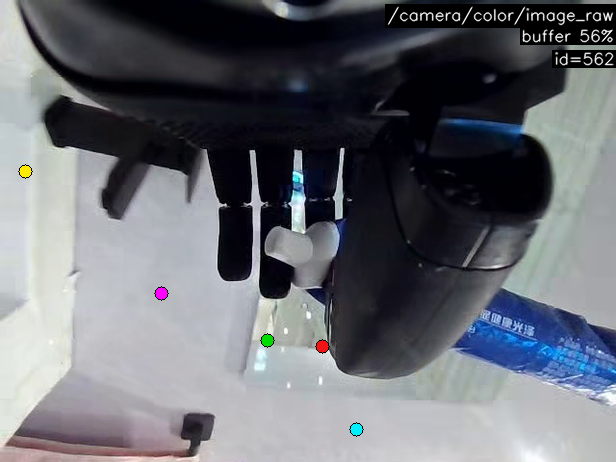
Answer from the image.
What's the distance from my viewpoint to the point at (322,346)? 0.60 meters
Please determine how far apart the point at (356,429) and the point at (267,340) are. 0.33 meters
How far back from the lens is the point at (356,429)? 0.69 meters
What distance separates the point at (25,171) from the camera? 0.33 meters
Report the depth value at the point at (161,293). 0.50 meters
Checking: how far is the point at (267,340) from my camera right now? 0.57 meters
